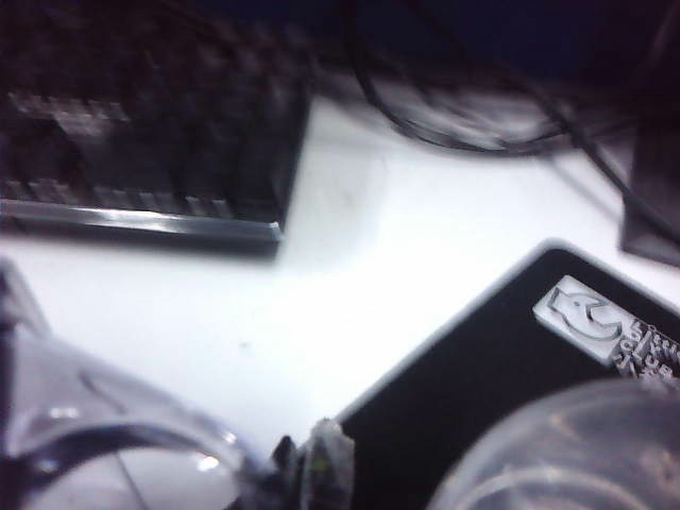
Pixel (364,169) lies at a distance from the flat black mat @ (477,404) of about 15 cm.
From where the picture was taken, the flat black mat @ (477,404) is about 17 cm away.
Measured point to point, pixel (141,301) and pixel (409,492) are 12 cm apart.
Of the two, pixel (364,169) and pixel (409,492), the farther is pixel (364,169).
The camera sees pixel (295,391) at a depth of 17 cm.
